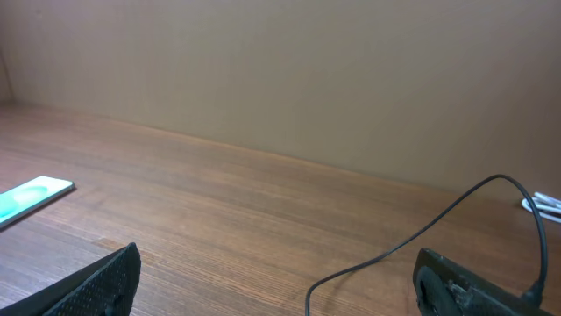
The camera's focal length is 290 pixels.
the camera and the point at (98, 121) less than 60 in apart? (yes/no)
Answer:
Yes.
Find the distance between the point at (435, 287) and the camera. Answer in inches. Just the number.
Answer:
3.2
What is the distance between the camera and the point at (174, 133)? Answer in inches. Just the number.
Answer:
27.7
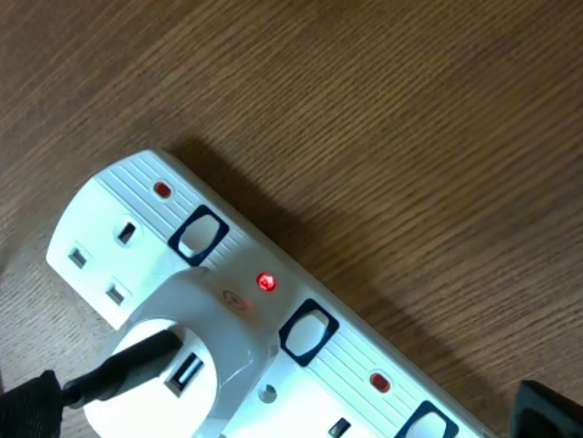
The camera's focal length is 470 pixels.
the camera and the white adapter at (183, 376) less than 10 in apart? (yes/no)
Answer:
Yes.
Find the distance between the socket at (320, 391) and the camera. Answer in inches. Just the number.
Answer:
6.4
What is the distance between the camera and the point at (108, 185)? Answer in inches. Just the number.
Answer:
7.1
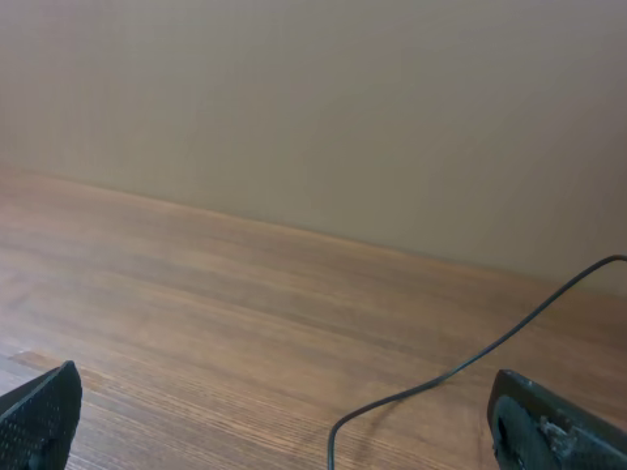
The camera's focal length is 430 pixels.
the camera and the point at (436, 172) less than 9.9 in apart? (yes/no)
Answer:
No.
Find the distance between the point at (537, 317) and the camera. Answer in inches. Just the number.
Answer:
19.8
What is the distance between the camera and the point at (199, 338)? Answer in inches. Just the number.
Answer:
15.3
